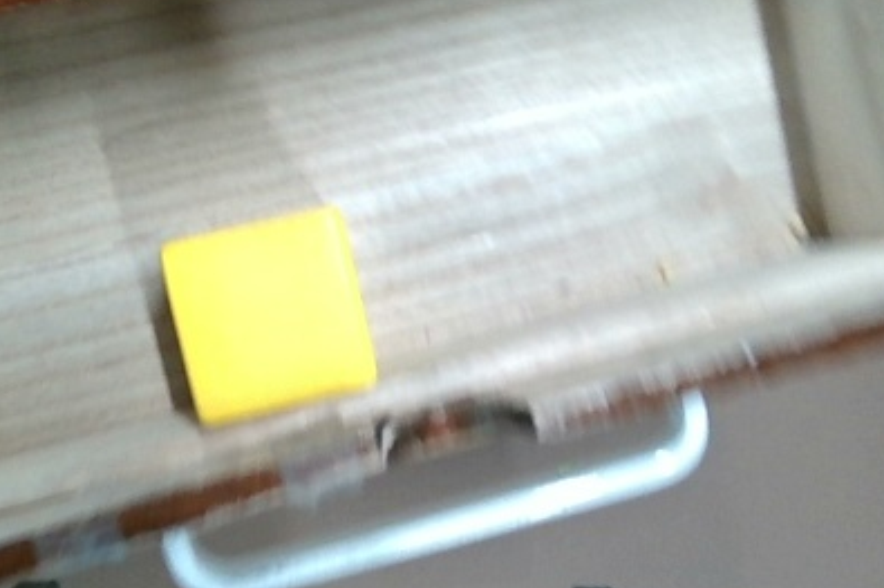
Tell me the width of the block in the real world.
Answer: 4.8 cm
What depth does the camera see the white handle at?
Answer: 29.2 cm
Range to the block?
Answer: 22.9 cm
